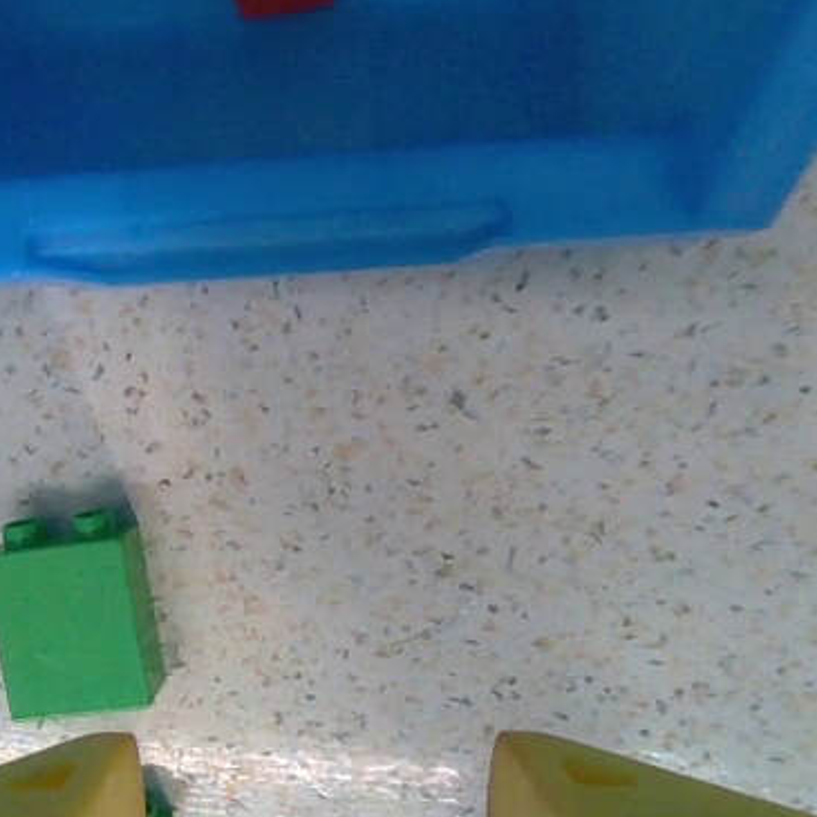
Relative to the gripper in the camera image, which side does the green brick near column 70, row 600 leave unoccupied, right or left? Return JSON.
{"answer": "right"}
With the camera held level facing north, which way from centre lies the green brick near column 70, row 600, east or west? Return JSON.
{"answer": "west"}
